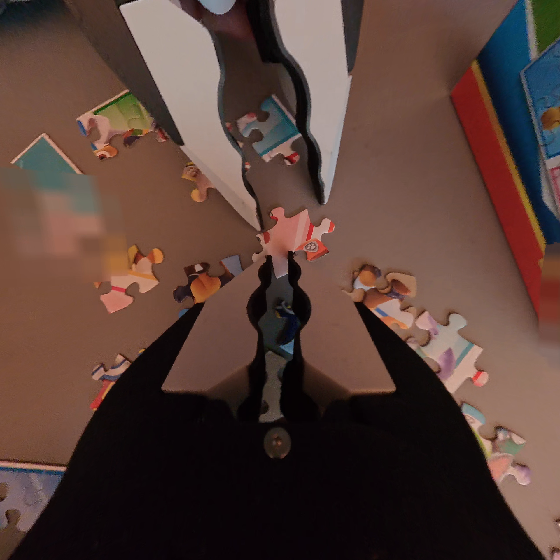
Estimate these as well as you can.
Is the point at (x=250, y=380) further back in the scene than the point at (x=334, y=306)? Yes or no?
no

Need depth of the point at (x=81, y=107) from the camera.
Roughly 172 millimeters.

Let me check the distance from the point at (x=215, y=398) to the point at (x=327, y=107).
roughly 127 millimeters

